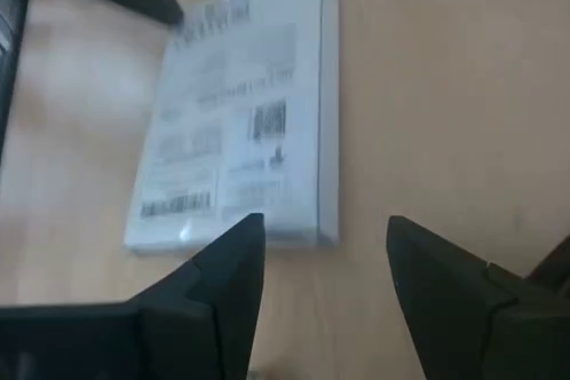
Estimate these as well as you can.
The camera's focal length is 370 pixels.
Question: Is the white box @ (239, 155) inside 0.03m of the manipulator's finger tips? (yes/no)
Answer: no

